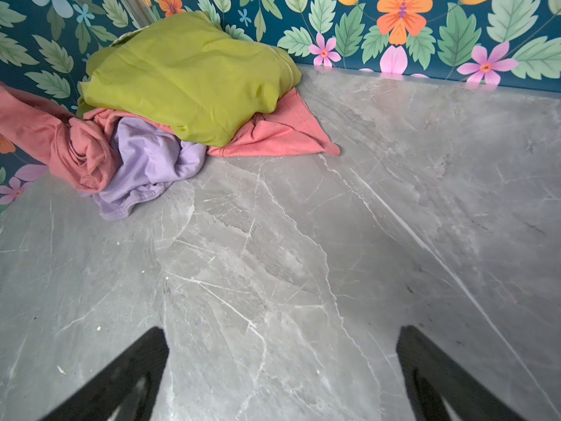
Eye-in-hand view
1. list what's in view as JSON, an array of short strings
["olive green cloth", "coral cloth", "lavender cloth", "grey marble-look surface", "floral backdrop", "two black gripper fingers"]
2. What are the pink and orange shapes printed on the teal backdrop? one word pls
Flowers
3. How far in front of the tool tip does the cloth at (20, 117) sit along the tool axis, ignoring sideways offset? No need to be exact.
24 cm from the fingertips.
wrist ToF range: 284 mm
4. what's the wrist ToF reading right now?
284 mm
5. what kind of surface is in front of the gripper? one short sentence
It's a grey, marble-look surface with pale veins.
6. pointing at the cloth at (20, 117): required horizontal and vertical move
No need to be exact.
The offset is 31 cm to the left and 5 cm up.
